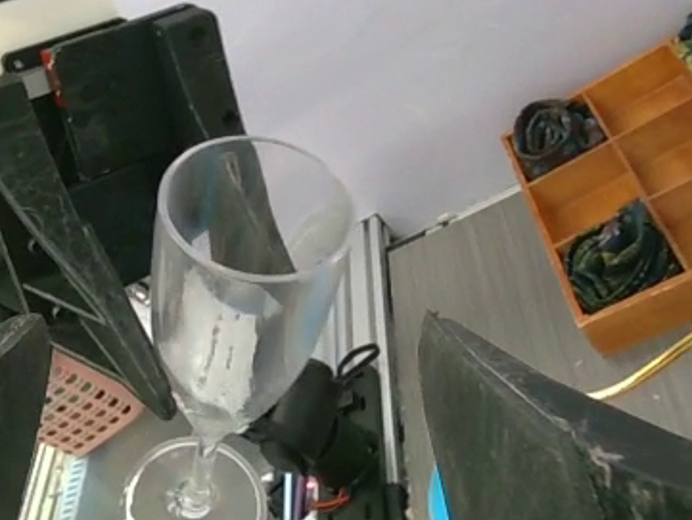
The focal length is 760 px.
the spot at [50, 125] depth from viewpoint: 25.8 cm
the spot at [556, 357] to the spot at [299, 494] dist: 27.4 cm
depth to the spot at [595, 313]: 61.9 cm
the spot at [299, 494] camera range: 73.9 cm
nearest pick (the spot at [556, 357], the spot at [66, 417]): the spot at [556, 357]
